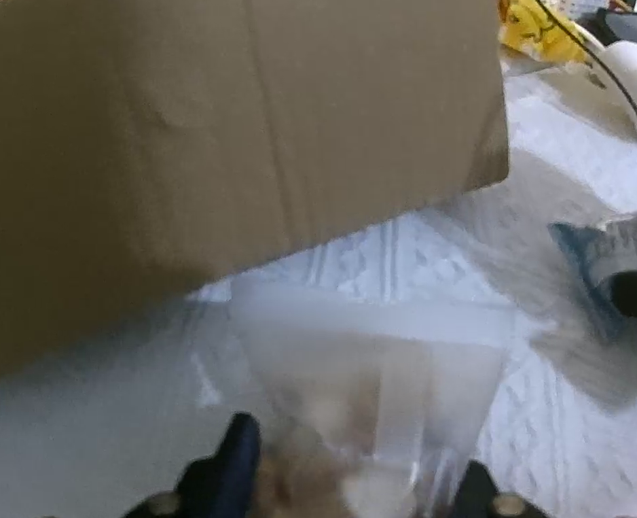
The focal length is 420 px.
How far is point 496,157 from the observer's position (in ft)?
0.552

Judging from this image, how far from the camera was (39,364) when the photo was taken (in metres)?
0.142

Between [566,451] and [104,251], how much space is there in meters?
0.163

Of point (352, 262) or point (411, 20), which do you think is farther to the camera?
point (352, 262)

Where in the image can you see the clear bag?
(357, 482)

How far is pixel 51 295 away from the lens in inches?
4.24

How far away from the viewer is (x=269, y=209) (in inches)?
5.18

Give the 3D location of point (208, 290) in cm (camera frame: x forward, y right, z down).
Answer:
(16.3, -4.4, 1.2)

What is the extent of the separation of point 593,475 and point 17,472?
0.694 feet

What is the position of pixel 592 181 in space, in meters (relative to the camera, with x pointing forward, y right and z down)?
(0.207, 0.161, -0.053)

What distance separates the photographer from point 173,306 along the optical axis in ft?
0.522

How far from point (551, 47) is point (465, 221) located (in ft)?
0.594

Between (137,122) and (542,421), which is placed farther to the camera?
(542,421)

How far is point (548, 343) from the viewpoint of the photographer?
0.142 m

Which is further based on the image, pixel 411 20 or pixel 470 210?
pixel 470 210

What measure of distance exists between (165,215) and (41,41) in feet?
0.210

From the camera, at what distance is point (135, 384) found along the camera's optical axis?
0.137 metres

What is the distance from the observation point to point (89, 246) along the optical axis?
10.8cm
